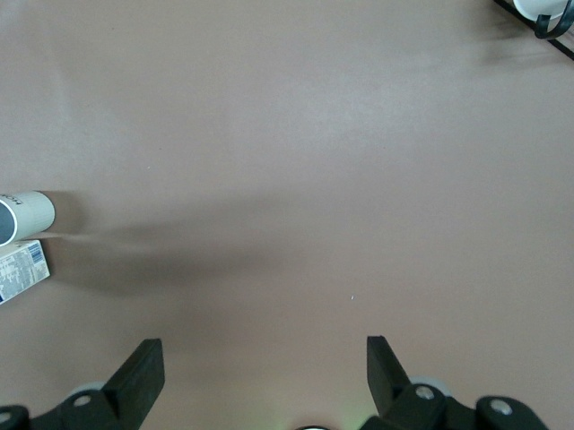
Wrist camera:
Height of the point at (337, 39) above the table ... 0 in.
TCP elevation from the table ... 18 in.
